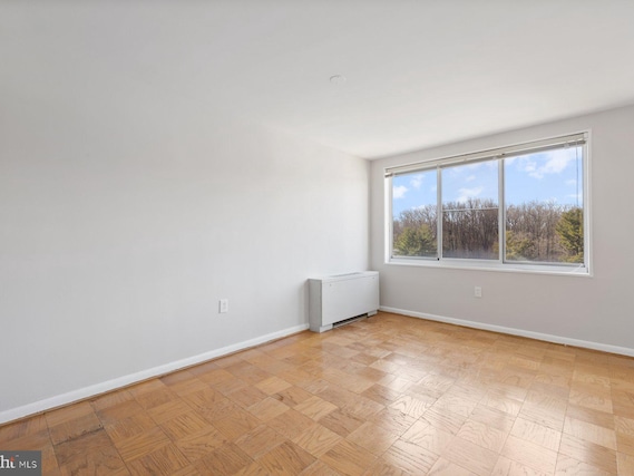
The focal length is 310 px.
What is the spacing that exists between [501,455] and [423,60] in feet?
7.61

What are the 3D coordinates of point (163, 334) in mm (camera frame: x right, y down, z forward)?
(-1213, 767, 2468)

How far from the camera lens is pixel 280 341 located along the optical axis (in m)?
3.22

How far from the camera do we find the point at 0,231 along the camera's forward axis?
1824mm

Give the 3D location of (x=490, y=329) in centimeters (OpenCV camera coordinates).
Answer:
(197, 104, 349)

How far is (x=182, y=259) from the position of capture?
258 cm

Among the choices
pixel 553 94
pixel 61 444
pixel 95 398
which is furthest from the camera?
pixel 553 94

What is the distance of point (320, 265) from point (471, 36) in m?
2.69

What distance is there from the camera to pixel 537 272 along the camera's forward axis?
318 cm

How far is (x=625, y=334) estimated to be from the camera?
8.98ft

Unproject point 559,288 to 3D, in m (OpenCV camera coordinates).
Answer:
(2.43, 0.50, 3.06)

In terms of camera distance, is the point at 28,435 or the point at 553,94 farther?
the point at 553,94

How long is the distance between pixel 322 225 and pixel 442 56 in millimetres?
2258

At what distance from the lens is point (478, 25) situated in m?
1.72

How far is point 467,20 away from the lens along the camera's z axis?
1685mm

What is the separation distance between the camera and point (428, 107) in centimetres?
278

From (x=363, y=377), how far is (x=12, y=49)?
3116 mm

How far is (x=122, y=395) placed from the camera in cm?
214

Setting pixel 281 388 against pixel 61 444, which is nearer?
pixel 61 444

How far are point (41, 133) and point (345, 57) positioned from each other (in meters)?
1.98

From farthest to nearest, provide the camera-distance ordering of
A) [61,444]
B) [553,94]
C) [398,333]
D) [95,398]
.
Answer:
[398,333]
[553,94]
[95,398]
[61,444]

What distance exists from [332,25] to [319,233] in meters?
2.38

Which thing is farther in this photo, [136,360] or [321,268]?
[321,268]
